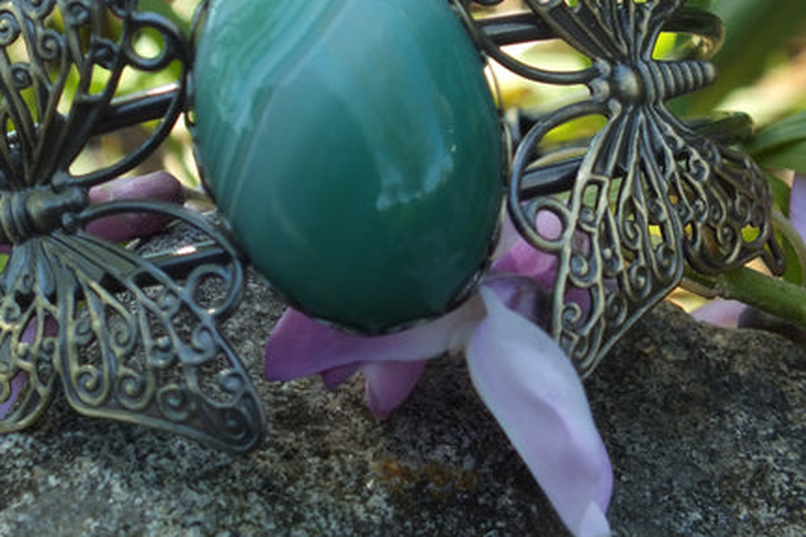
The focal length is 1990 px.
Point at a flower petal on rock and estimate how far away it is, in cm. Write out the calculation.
Location: (353, 347)
Edge pixels: (265, 353), (467, 334)
Span in the image = √((467 − 265)² + (353 − 334)²) = 203 px
Physical span ≈ 1.6 cm
Distance from the camera = focal length × physical span ÷ span in the image = 1990 × 1.6 ÷ 203 = 15.7 cm
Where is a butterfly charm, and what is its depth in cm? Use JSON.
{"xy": [622, 112], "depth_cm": 15.8}
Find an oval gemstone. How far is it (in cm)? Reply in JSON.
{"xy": [346, 129], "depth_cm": 14.2}
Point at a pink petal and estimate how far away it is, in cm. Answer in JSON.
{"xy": [543, 414], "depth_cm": 14.3}
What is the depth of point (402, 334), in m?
0.152
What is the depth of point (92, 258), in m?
0.157
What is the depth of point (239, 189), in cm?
14.7
